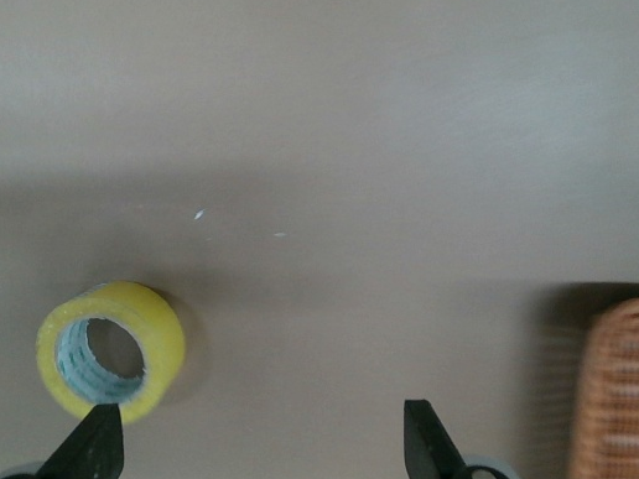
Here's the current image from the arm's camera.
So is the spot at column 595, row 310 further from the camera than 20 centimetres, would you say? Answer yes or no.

yes

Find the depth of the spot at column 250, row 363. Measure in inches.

16.0 inches

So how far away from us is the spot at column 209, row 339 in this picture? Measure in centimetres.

40.4 centimetres

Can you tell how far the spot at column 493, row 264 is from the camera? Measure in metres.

0.383 metres

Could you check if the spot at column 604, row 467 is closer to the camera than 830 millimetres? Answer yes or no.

yes

